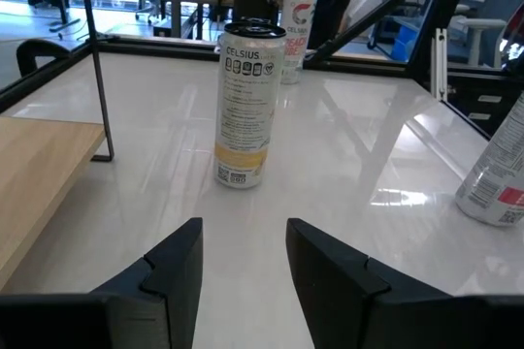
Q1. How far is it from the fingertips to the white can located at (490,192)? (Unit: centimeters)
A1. Close to 33.3 cm.

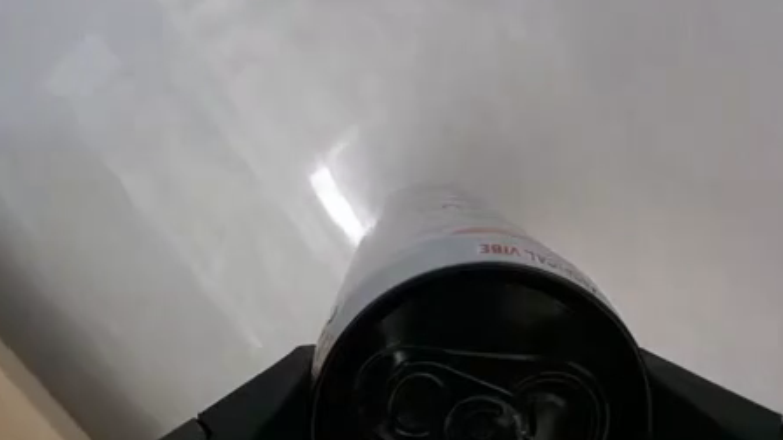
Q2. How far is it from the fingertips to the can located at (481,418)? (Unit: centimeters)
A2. Close to 2.6 cm.

